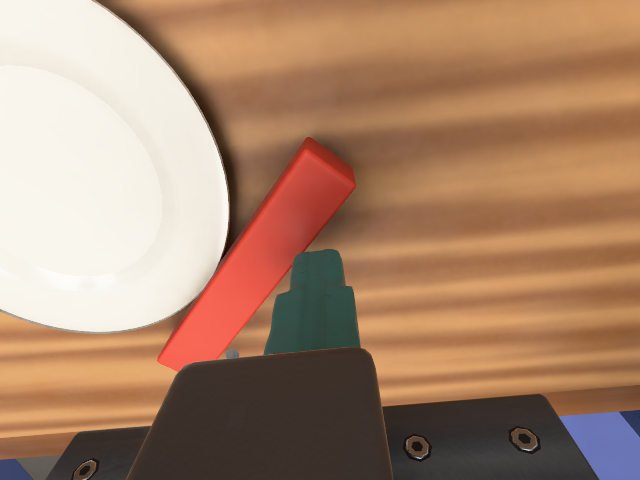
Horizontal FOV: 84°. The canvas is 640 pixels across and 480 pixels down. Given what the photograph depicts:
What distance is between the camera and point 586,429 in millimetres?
667

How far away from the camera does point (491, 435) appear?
0.061 m

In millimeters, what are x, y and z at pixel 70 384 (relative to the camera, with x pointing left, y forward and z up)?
(177, 250, -103)

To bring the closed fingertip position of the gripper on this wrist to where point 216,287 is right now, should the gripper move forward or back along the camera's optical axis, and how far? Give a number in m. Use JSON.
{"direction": "forward", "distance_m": 0.019}

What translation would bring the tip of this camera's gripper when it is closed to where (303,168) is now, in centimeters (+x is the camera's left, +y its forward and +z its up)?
(0.7, -1.0, 4.7)

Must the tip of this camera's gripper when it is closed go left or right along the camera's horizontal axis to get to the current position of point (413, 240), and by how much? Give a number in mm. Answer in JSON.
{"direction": "right", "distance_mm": 51}

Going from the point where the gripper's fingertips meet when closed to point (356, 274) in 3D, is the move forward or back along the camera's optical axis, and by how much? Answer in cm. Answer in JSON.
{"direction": "forward", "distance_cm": 4.7}

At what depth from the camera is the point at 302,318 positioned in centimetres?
11.1

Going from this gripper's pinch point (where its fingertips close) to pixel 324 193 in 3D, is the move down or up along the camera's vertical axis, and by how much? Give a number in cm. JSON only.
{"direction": "up", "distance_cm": 3.7}

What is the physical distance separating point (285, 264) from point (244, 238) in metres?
0.023

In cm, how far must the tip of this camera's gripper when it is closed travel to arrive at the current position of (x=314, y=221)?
2.5

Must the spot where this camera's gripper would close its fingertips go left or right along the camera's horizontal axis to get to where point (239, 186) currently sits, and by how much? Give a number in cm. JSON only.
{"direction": "left", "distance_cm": 4.2}

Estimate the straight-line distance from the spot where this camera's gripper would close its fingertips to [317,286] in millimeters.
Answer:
31

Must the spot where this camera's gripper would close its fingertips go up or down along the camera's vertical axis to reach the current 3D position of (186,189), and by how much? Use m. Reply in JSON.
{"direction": "up", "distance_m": 0.041}

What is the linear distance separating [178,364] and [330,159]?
144mm

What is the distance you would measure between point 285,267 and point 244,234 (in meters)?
0.025

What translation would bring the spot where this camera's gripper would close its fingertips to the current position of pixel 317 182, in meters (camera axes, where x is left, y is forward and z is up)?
(0.002, -0.007, 0.041)

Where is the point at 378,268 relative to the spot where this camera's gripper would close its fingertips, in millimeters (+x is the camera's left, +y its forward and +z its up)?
(-33, 45, 0)

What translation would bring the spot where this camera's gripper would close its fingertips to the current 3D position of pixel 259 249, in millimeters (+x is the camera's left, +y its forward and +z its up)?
(29, 9, 12)

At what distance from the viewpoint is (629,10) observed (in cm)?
14.4
